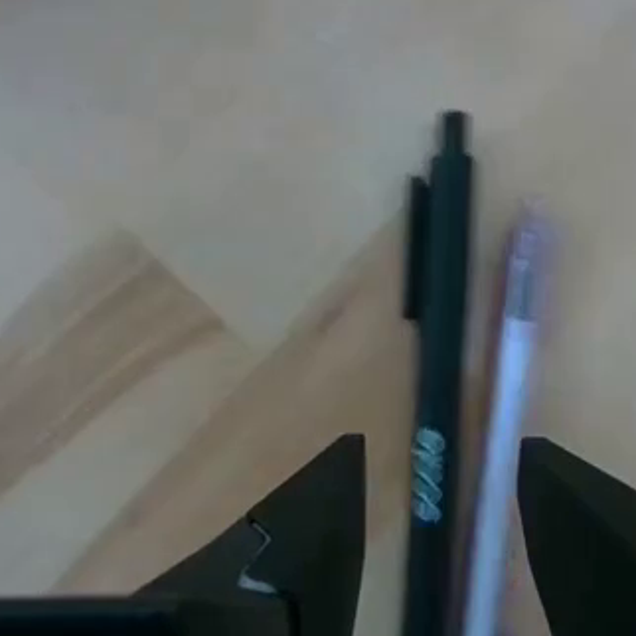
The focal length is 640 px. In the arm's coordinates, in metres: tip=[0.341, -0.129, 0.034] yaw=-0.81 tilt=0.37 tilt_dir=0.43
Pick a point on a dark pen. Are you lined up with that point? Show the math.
Dark pen: pixel (433, 435)
Where the gripper would land: (422, 447)
Gap right in the image ≈ 0.002 m
Gap up in the image ≈ 0.002 m
Image right, in the arm's axes = (cos(yaw), sin(yaw)) = (cos(-0.81), sin(-0.81)) = (0.689, -0.724)
Image up, in the arm's axes = (-sin(yaw), cos(yaw)) = (0.724, 0.689)
Move = gap right * image right + gap up * image up = 0.002 * (0.689, -0.724) + 0.002 * (0.724, 0.689) = (0.003, 0.000) m
Target = tip + move = (0.341, -0.129) + (0.003, 0.000) = (0.344, -0.129) m
Distance to move = sqrt(0.003^2 + 0.000^2) = 0.003 m
Lined up (within 0.02 m)? 0.003 < 0.02, so yes
